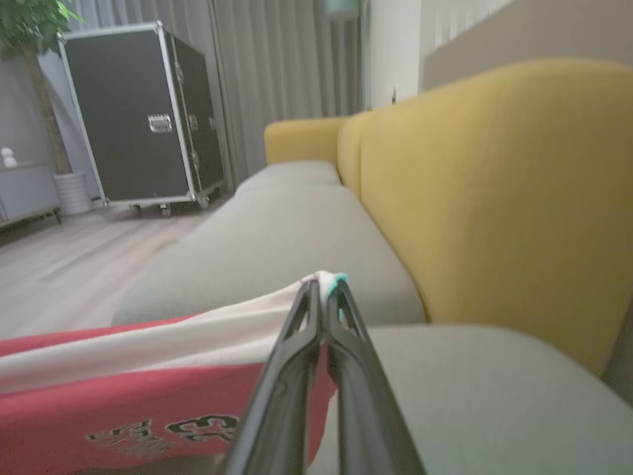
**Question:** what is distance of the point at <595, 450> to the camera
Give it in centimeters.
**Answer:** 22.0 cm

**Question:** quick q: the point at <590, 414> under 63 cm from the cam? Return a boolean.
**Answer:** True

**Question:** Which one is farther, camera-wise: the point at <484, 428> or the point at <69, 104>?
**Answer:** The point at <69, 104>

